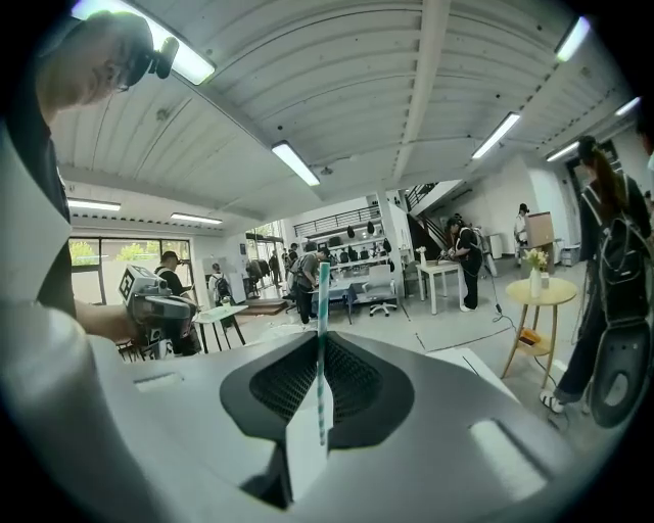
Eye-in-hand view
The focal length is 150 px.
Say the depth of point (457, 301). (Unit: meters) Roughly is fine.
2.2 m
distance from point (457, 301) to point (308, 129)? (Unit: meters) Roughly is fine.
3.6 m
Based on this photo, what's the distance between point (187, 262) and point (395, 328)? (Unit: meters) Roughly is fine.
5.9 m
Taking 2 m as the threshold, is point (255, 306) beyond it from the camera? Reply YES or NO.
YES
